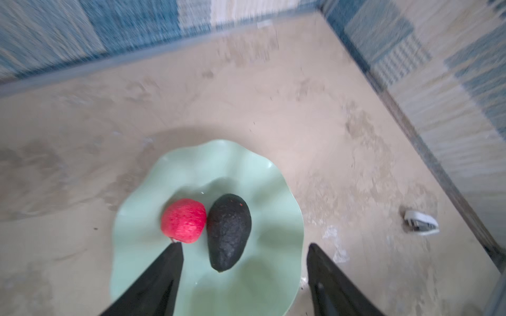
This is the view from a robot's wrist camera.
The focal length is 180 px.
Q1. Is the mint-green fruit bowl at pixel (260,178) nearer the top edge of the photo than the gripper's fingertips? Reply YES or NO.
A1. YES.

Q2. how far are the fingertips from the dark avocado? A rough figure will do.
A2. 0.14 m.

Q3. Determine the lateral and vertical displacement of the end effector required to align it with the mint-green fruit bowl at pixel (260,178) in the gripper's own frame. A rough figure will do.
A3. Right by 0.03 m, down by 0.07 m.

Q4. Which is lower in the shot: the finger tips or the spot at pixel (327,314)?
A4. The spot at pixel (327,314).

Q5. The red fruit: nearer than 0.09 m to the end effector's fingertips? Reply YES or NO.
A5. NO.

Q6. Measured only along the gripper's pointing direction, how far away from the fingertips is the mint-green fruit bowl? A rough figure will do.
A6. 0.16 m.

